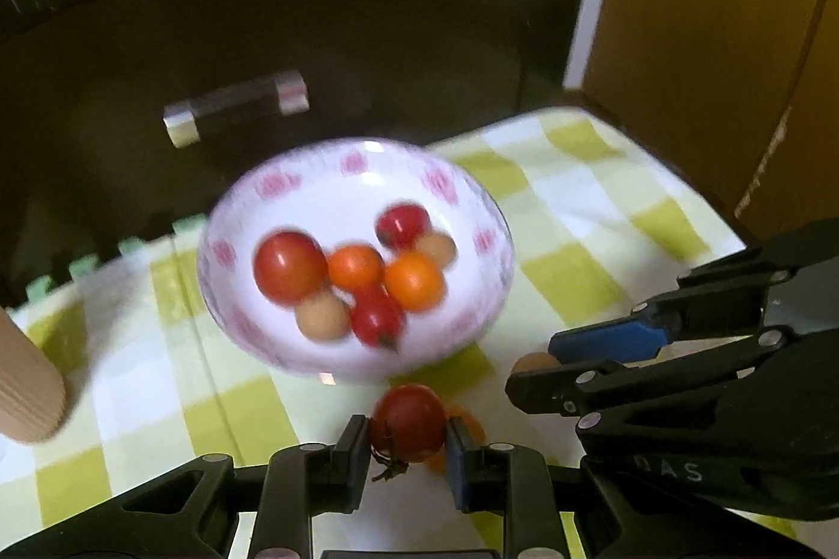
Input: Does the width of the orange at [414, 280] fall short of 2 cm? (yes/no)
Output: No
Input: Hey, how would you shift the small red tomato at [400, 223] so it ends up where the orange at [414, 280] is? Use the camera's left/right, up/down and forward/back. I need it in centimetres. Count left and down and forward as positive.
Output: [-0.8, 3.7, -2.5]
